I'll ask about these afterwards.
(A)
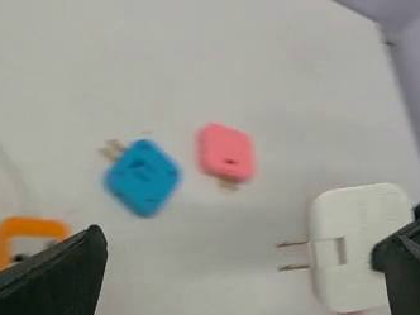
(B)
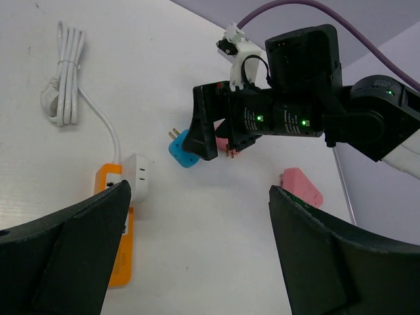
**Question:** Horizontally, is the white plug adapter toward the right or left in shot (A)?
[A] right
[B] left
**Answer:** [A]

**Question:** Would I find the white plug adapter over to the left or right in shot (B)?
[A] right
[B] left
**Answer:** [B]

